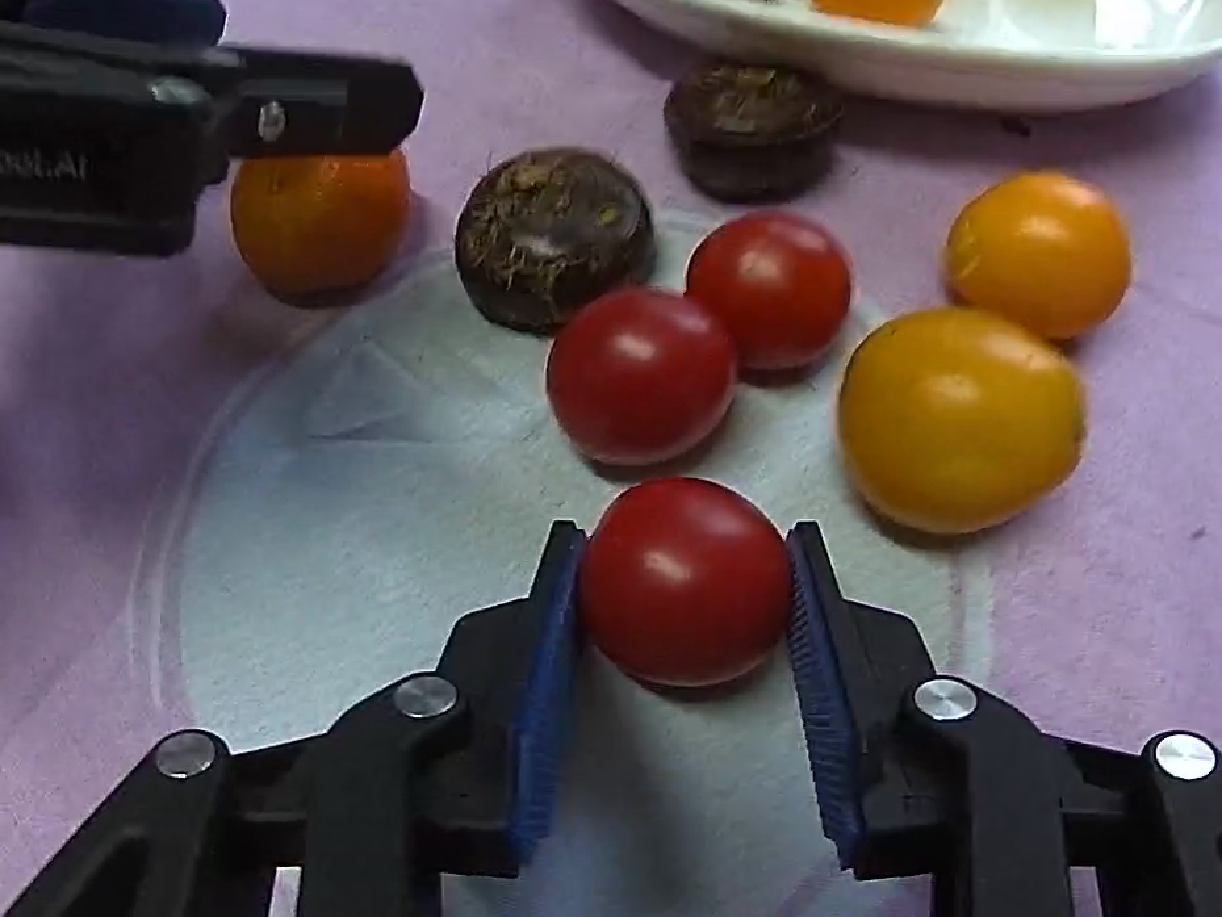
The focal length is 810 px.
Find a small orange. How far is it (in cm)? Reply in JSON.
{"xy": [314, 226], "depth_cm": 15.4}
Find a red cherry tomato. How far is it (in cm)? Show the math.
Location: (686, 576)
Edges: (578, 581), (790, 581)
Size in the image = 790 - 578 = 212 px
Physical size: about 3.0 cm
Distance = focal length * physical size / size in the image = 810 * 3.0 / 212 = 11.5 cm
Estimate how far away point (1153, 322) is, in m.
0.164
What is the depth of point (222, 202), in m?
0.195
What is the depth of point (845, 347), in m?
0.161
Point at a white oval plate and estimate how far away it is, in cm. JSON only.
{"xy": [1139, 19], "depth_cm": 23.6}
